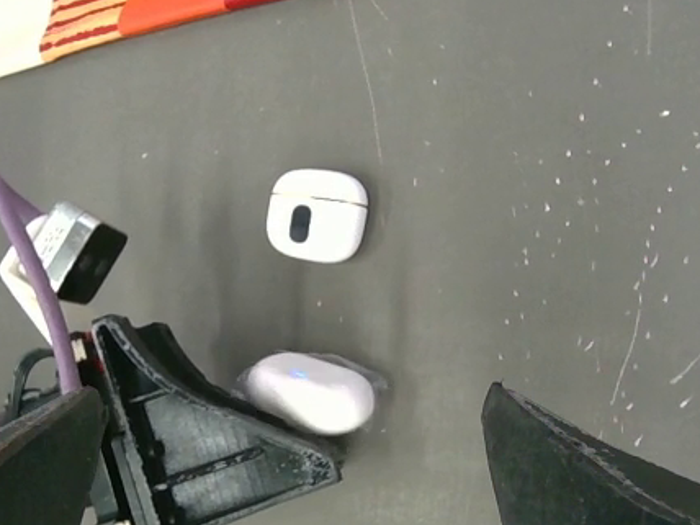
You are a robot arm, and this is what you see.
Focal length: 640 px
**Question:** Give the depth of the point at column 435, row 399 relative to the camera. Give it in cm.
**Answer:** approx. 29.6 cm

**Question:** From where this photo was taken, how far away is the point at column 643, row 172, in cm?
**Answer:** approx. 26.3 cm

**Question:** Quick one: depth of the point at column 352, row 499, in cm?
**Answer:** approx. 31.2 cm

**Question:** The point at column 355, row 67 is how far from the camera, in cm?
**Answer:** approx. 33.9 cm

